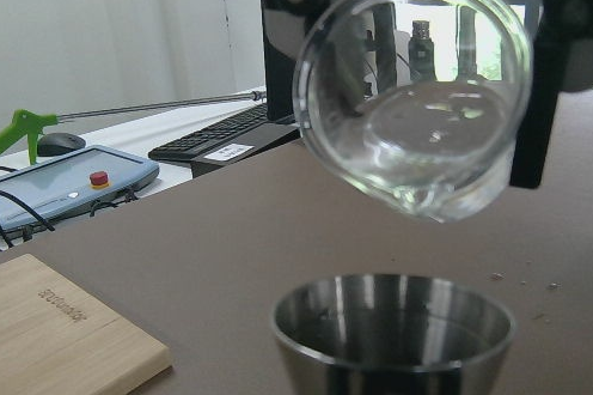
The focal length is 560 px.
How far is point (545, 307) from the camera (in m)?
0.46
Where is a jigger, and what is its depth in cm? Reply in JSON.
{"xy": [393, 357], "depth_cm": 12.4}
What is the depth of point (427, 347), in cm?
12.3
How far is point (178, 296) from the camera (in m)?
0.50
